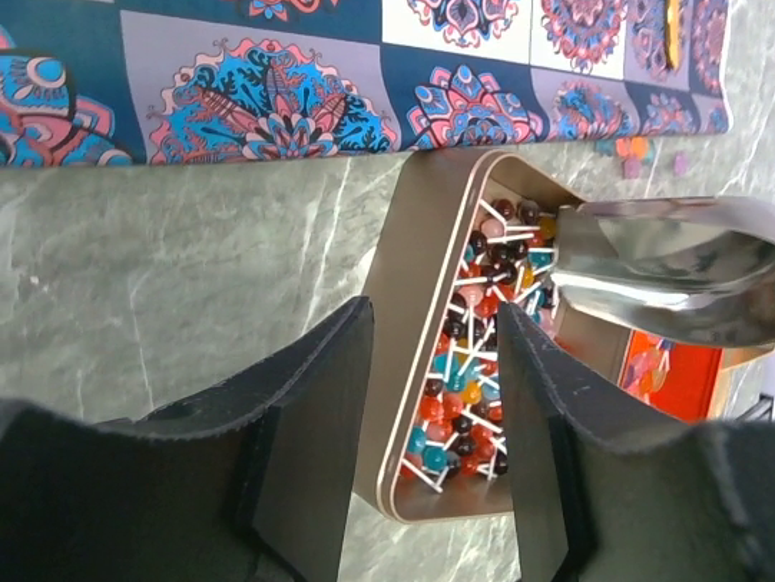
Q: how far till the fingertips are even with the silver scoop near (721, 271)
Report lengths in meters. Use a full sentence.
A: The forward offset of the silver scoop near (721, 271) from the gripper's fingertips along the gripper's pointing direction is 0.108 meters.
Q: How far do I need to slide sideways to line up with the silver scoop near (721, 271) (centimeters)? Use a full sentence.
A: To line the gripper up with the silver scoop near (721, 271), it needs to move 15.3 centimeters right.
